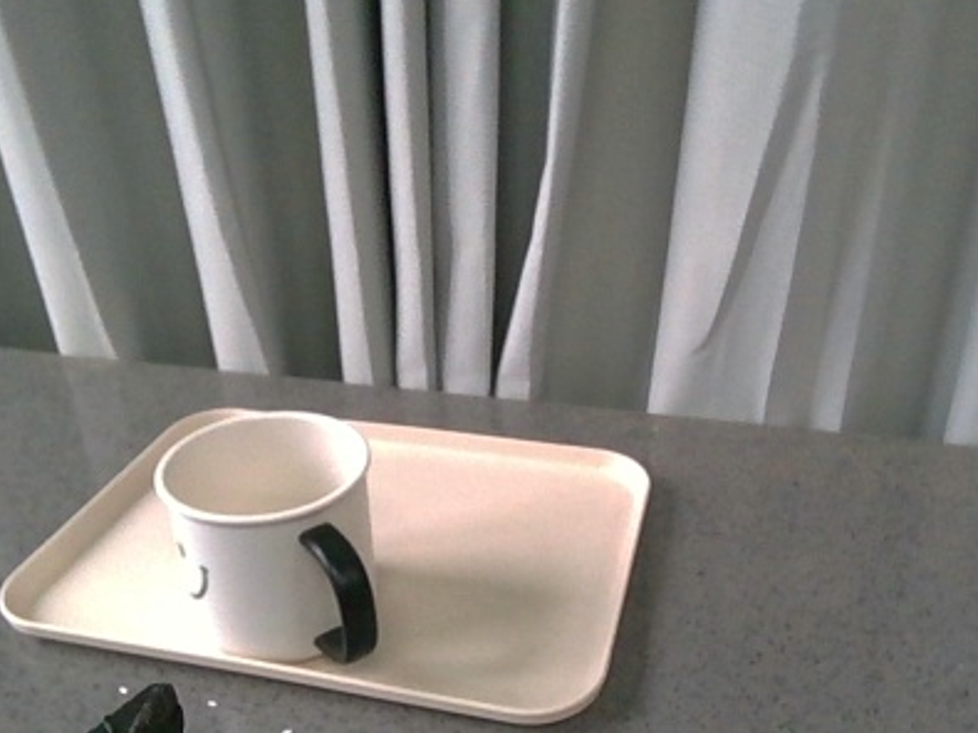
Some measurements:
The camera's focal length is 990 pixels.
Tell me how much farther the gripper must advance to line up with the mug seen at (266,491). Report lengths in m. around 0.352m
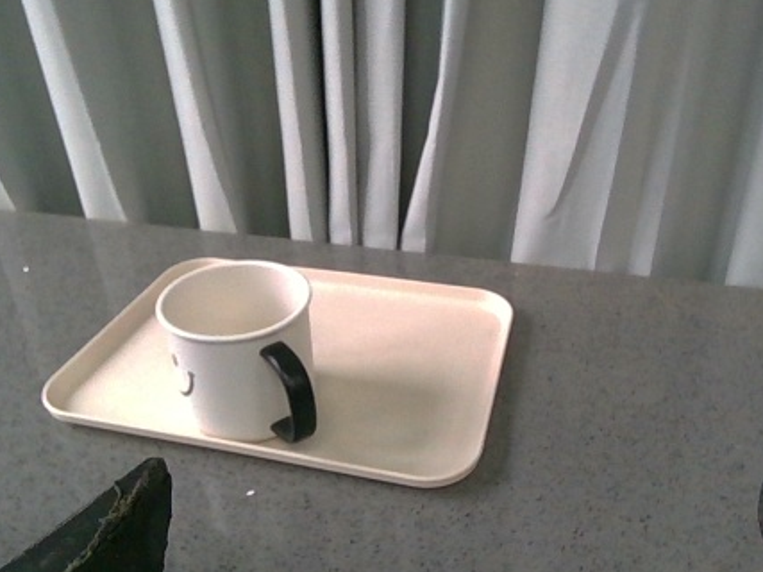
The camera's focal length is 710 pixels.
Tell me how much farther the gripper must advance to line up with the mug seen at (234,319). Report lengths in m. around 0.351m
